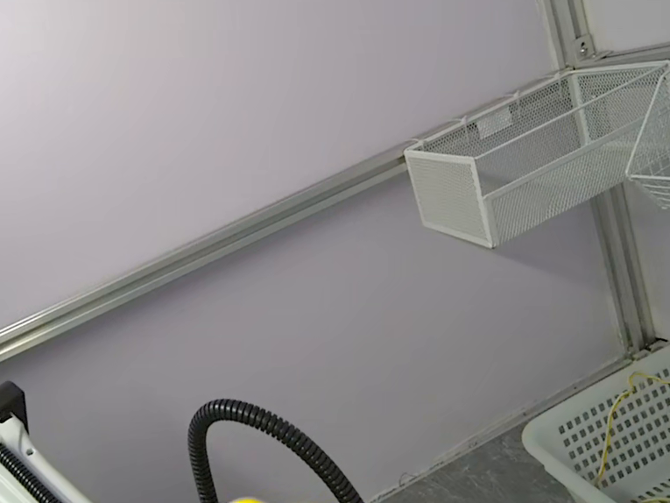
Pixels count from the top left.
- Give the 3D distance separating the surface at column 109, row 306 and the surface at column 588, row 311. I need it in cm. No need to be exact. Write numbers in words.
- seventy-one centimetres
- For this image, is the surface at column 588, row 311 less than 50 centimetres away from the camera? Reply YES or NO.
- NO
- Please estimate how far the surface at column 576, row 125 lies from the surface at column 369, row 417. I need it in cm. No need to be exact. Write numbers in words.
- forty-seven centimetres
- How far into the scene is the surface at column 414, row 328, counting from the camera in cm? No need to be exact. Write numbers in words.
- eighty-seven centimetres
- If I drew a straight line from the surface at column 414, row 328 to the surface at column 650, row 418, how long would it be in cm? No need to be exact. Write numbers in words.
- twenty-eight centimetres
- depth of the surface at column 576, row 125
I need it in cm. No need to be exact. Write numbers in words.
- eighty-eight centimetres
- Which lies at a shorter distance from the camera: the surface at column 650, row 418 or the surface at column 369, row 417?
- the surface at column 650, row 418
